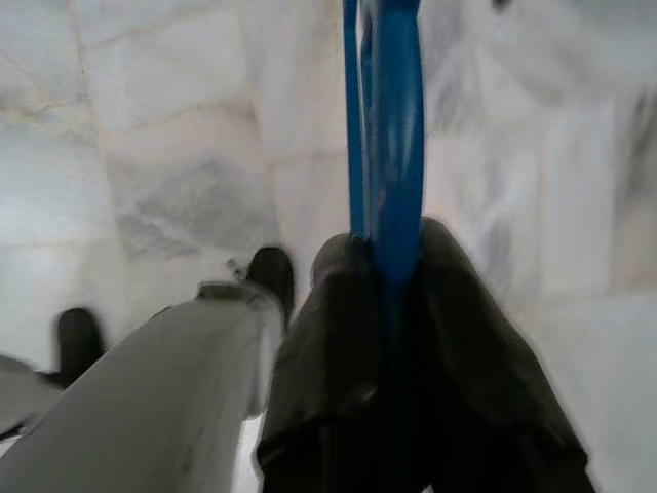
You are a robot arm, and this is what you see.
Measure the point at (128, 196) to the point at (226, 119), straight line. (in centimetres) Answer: 19.9 cm
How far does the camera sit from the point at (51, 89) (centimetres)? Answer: 66.1 cm
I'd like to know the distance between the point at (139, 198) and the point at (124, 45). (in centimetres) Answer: 24.6 cm
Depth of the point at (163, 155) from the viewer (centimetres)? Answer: 65.9 cm
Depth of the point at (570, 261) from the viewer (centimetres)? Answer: 67.5 cm
